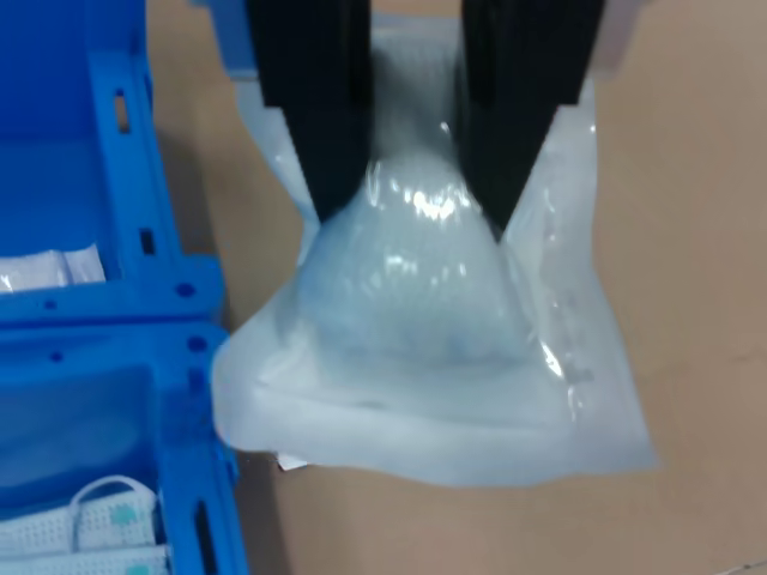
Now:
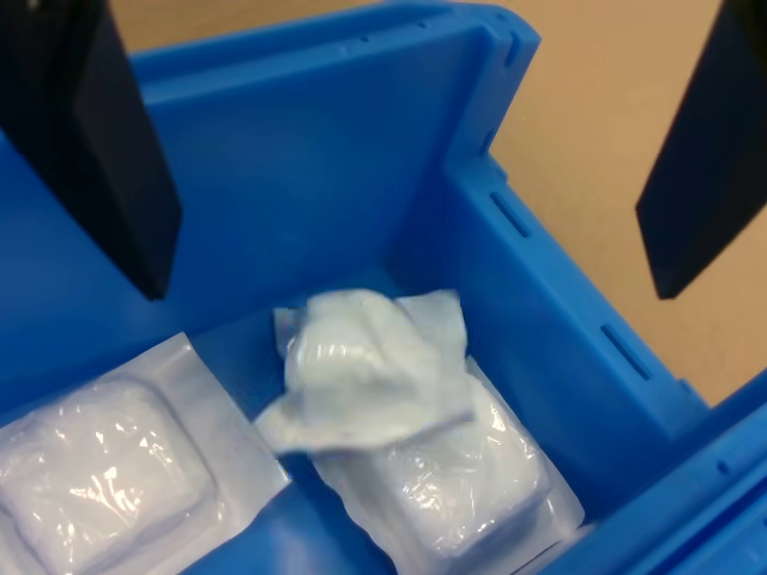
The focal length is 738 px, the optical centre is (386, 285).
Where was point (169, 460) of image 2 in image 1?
out of view
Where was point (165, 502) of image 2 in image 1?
out of view
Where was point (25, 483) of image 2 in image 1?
out of view
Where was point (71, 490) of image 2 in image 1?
out of view
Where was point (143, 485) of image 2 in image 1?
out of view
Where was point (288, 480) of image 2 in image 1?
out of view
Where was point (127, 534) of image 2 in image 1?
out of view
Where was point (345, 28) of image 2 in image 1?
out of view
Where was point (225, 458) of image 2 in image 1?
out of view
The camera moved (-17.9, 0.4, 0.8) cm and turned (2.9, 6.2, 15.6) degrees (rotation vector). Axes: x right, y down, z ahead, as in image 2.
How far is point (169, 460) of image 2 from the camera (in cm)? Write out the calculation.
Same point in image 1: out of view, so can't triangulate
Depth by eye ≈ 23.5 cm
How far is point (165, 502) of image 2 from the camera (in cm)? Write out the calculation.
Same point in image 1: out of view, so can't triangulate
Depth by eye ≈ 22.9 cm
